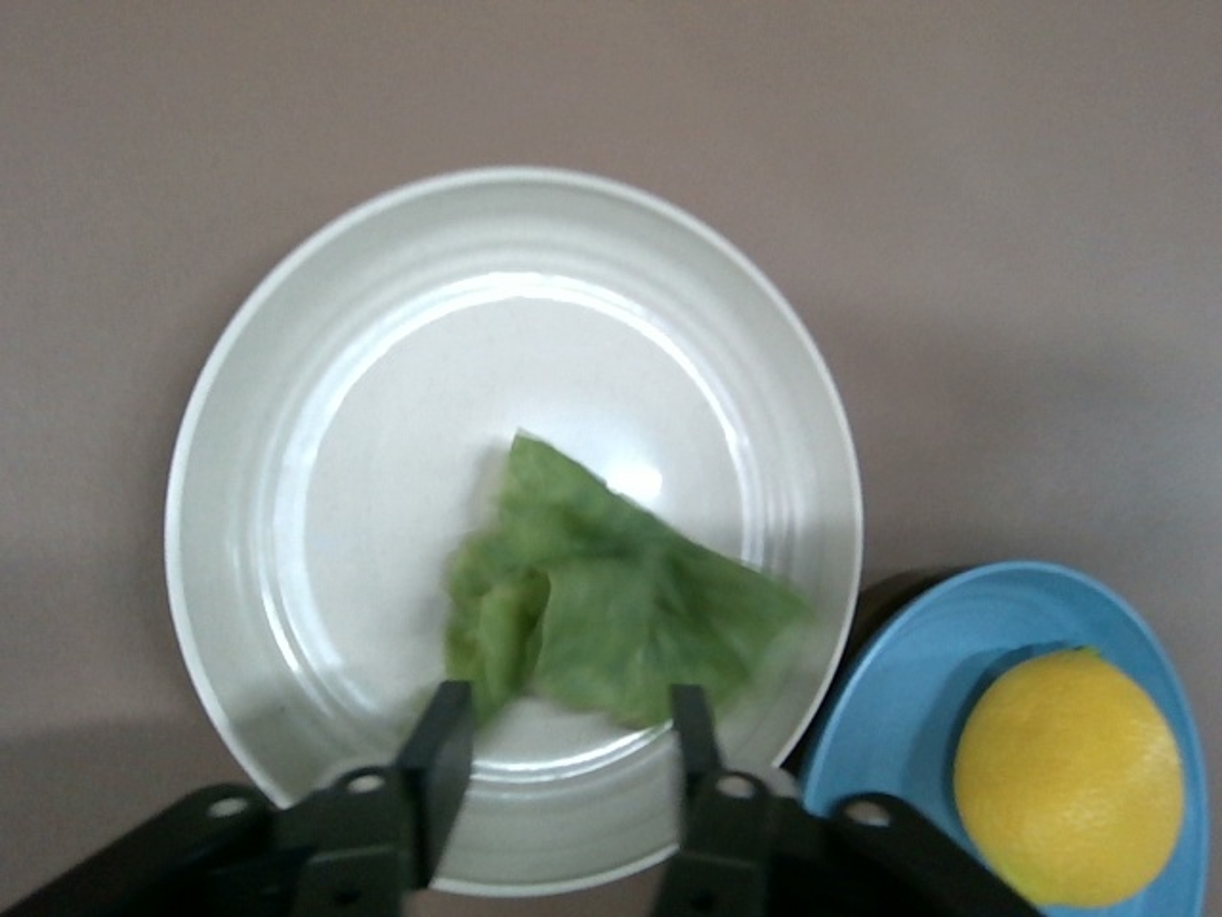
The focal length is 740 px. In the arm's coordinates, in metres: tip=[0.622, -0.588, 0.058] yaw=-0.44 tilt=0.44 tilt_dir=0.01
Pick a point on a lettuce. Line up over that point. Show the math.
Lettuce: at (611, 602)
Going straight down, the gripper lands at: (515, 704)
Offset right in the picture ≈ 0.024 m
Offset up in the picture ≈ 0.029 m
Picture right, in the arm's axes = (cos(yaw), sin(yaw)) = (cos(-0.44), sin(-0.44)) = (0.905, -0.426)
Picture up, in the arm's axes = (-sin(yaw), cos(yaw)) = (0.426, 0.905)
Move = offset right × picture right + offset up × picture up = 0.024 × (0.905, -0.426) + 0.029 × (0.426, 0.905) = (0.034, 0.016) m
New position = tip + move = (0.622, -0.588) + (0.034, 0.016) = (0.656, -0.572) m
Distance to move = √(0.034² + 0.016²) = 0.038 m
Lined up before the move (within 0.02 m)? 0.038 ≥ 0.02, so no
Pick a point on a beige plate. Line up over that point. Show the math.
Beige plate: at (384, 383)
Going straight down, the gripper lands at: (515, 704)
Offset right in the picture ≈ -0.036 m
Offset up in the picture ≈ 0.090 m
Picture right, in the arm's axes = (cos(yaw), sin(yaw)) = (cos(-0.44), sin(-0.44)) = (0.905, -0.426)
Picture up, in the arm's axes = (-sin(yaw), cos(yaw)) = (0.426, 0.905)
Move = offset right × picture right + offset up × picture up = -0.036 × (0.905, -0.426) + 0.090 × (0.426, 0.905) = (0.006, 0.097) m
New position = tip + move = (0.622, -0.588) + (0.006, 0.097) = (0.628, -0.491) m
Distance to move = √(0.006² + 0.097²) = 0.097 m
Lined up before the move (within 0.02 m)? 0.097 ≥ 0.02, so no
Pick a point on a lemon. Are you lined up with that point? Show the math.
Lemon: at (1070, 774)
Going straight down, the gripper lands at: (515, 704)
Offset right in the picture ≈ 0.173 m
Offset up in the picture ≈ -0.032 m
Picture right, in the arm's axes = (cos(yaw), sin(yaw)) = (cos(-0.44), sin(-0.44)) = (0.905, -0.426)
Picture up, in the arm's axes = (-sin(yaw), cos(yaw)) = (0.426, 0.905)
Move = offset right × picture right + offset up × picture up = 0.173 × (0.905, -0.426) + (-0.032) × (0.426, 0.905) = (0.143, -0.103) m
New position = tip + move = (0.622, -0.588) + (0.143, -0.103) = (0.765, -0.691) m
Distance to move = √(0.143² + (-0.103)²) = 0.176 m
Lined up (within 0.02 m)? 0.176 ≥ 0.02, so no
